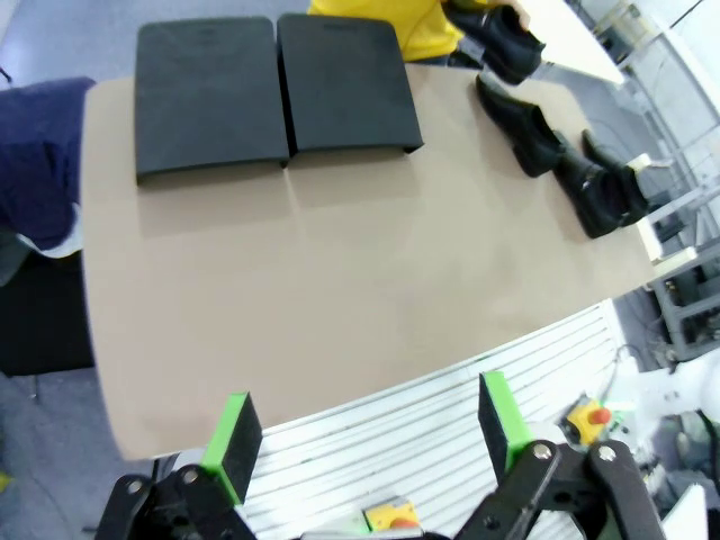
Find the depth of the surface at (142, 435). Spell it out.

Forty-two centimetres

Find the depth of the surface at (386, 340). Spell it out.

Fifty-eight centimetres

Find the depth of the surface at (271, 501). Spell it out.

Fifty-seven centimetres

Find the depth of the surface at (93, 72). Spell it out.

One hundred forty-seven centimetres

